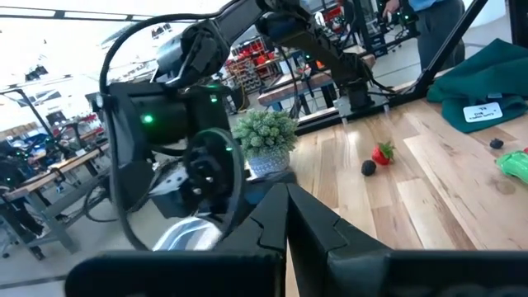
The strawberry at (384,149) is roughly 3.4 cm across.
